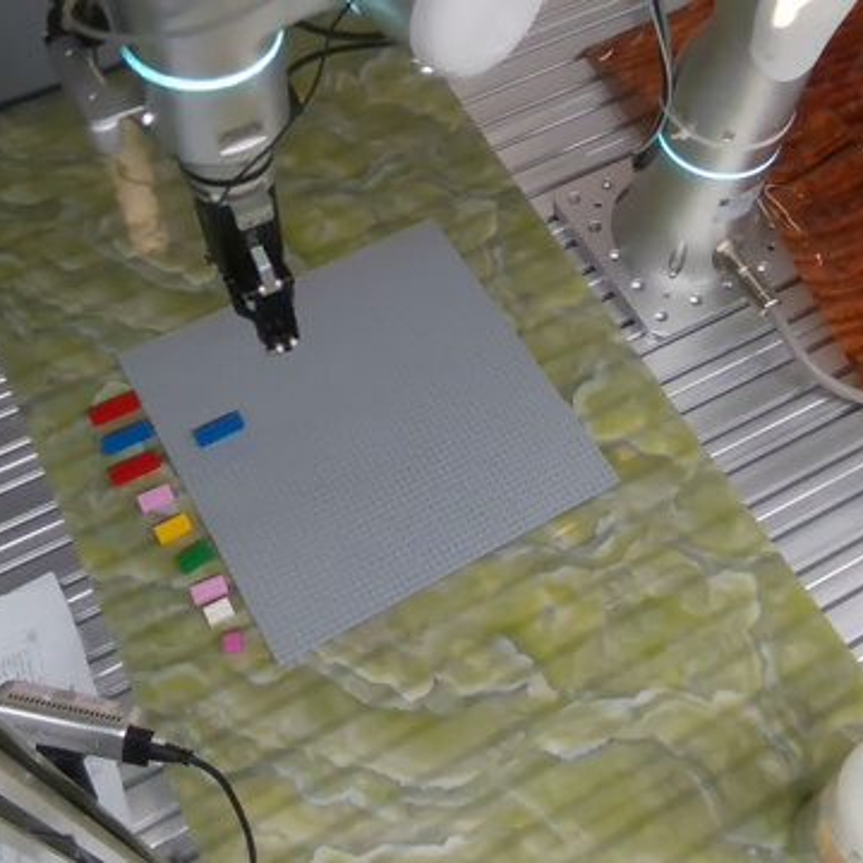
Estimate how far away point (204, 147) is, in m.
0.727
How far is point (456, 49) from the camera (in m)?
0.635
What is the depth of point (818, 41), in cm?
95.2
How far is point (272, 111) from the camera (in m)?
0.729
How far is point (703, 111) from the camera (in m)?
1.023
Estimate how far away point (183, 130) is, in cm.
71.6
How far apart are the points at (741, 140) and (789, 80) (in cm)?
7.4
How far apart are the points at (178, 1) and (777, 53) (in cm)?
53.9
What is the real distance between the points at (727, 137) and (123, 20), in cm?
59.1
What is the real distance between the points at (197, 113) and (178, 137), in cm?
3.1
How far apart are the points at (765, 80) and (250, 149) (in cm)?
48.7
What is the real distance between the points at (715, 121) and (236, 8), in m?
0.535
